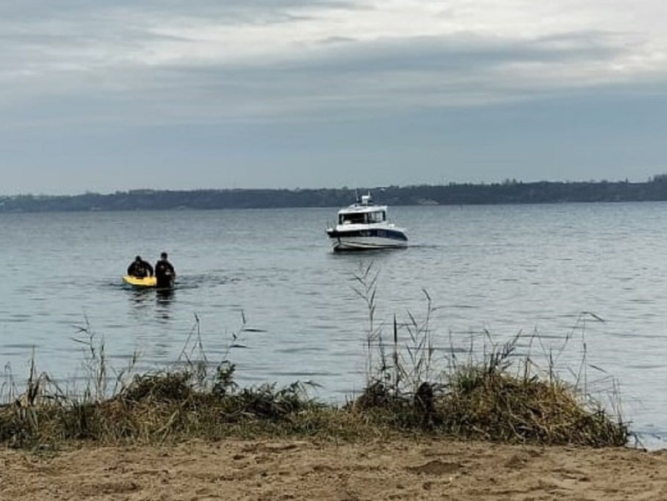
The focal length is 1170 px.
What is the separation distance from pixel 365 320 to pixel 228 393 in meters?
18.9

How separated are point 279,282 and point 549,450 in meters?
39.4

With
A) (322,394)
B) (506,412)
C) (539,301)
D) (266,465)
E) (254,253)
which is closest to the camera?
(266,465)

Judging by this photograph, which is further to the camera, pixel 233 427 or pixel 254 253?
pixel 254 253

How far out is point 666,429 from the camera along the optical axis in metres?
12.6

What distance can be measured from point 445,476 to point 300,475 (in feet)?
3.18

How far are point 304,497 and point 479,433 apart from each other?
8.31ft

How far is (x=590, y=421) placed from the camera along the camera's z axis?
9.63 meters

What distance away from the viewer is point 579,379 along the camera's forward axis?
15.1 m

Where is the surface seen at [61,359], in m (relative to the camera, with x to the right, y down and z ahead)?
(-4.97, 1.99, 21.35)

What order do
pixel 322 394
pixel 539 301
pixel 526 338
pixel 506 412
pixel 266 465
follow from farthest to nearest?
pixel 539 301, pixel 526 338, pixel 322 394, pixel 506 412, pixel 266 465

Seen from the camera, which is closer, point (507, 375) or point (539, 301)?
point (507, 375)

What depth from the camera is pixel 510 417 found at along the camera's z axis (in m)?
9.49

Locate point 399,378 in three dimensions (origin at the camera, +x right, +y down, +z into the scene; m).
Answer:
(0.59, 1.15, 10.49)

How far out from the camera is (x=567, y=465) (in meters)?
8.14

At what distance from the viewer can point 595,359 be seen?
65.8 ft

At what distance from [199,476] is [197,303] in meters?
29.8

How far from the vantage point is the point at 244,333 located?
89.0 feet

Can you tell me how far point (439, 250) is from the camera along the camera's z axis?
248 ft

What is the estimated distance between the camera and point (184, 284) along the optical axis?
156ft

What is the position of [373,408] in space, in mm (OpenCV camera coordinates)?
(351, 1376, 10149)

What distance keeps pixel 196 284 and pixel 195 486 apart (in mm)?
39799

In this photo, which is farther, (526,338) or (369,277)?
(369,277)
